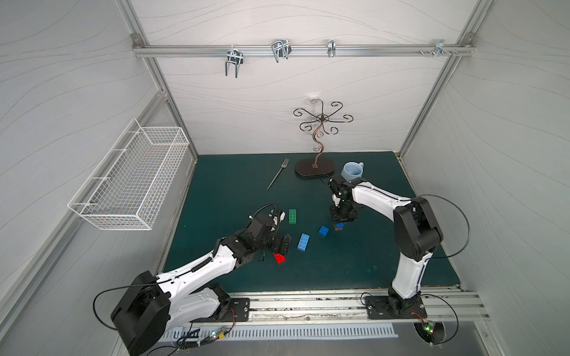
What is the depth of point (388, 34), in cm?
81.9
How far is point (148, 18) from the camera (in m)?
0.762
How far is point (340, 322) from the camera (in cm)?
73.4
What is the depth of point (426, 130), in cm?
106.6
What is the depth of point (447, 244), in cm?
94.8
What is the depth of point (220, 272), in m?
0.538
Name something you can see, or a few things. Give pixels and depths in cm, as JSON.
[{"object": "blue square lego brick", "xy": [324, 230], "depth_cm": 92.7}, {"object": "brown metal mug tree", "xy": [310, 167], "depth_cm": 116.8}, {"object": "aluminium base rail", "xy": [446, 306], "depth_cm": 68.0}, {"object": "white wire basket", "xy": [127, 191], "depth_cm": 68.8}, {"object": "white vent strip", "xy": [171, 335], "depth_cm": 71.2}, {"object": "aluminium top rail", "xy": [138, 50], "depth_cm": 78.0}]
